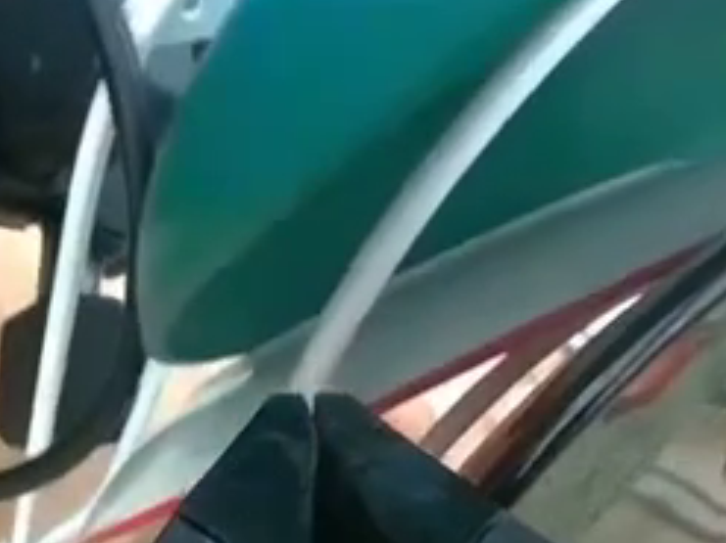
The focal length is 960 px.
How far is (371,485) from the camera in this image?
0.264ft

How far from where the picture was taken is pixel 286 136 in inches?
4.44

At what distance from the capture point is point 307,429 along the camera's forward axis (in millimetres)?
93

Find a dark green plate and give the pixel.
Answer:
(412, 1)

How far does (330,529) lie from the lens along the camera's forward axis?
8.8cm

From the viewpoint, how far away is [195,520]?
0.236ft

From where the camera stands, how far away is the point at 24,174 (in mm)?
240

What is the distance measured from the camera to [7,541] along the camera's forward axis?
0.892ft

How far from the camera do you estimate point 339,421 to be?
9.6 cm
